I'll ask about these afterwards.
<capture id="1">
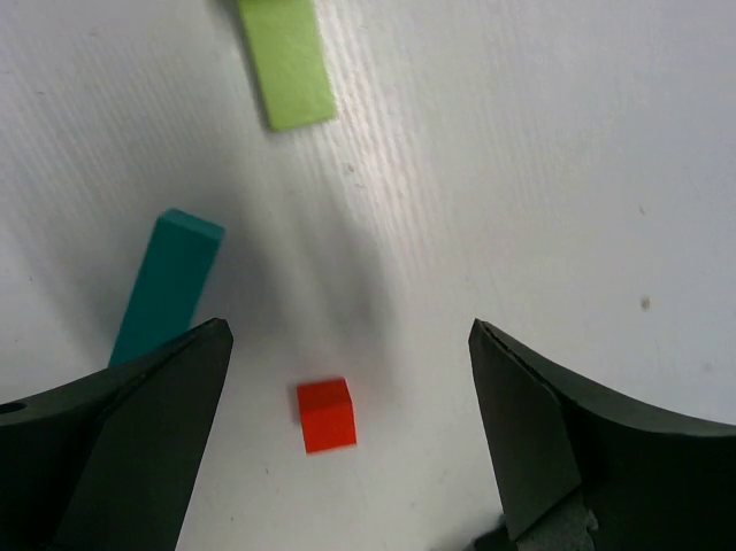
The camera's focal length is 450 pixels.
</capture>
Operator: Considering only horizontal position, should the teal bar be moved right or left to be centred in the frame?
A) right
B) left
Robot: A
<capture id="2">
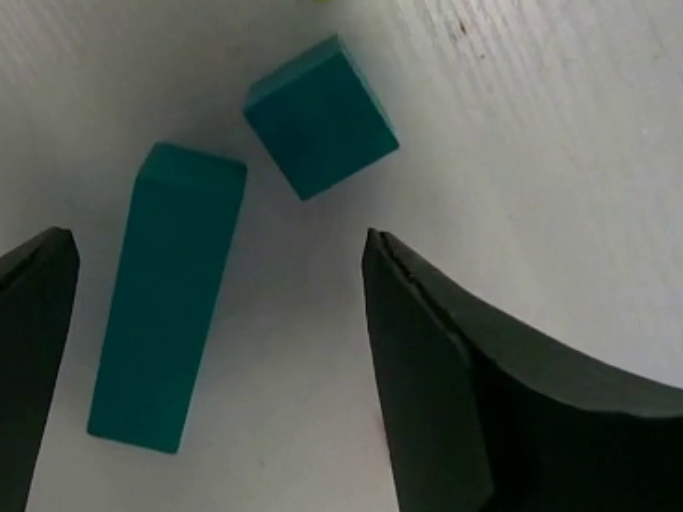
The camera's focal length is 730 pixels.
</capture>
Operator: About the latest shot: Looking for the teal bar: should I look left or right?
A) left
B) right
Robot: A
